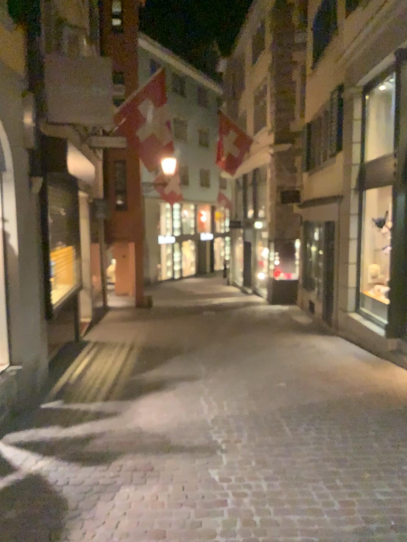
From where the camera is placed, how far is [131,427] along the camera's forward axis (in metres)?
4.18

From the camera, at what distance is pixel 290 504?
292cm

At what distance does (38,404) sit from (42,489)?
5.72 ft

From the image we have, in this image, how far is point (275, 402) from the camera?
4.88 m

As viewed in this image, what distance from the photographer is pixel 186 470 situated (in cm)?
337

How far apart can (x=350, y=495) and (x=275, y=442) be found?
0.91m

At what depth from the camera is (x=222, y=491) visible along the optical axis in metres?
3.07

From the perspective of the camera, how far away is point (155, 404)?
4801mm

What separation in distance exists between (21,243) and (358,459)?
12.4 ft

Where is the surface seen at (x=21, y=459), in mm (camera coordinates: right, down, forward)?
(-1389, 1490, 3506)

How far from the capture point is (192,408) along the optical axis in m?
4.70

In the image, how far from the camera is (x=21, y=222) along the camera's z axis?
4809 millimetres

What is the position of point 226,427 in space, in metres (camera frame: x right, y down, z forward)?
(0.22, 1.49, 4.20)

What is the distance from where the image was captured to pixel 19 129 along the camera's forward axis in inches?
191

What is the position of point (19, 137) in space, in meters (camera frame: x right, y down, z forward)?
(-1.94, -1.35, 4.84)
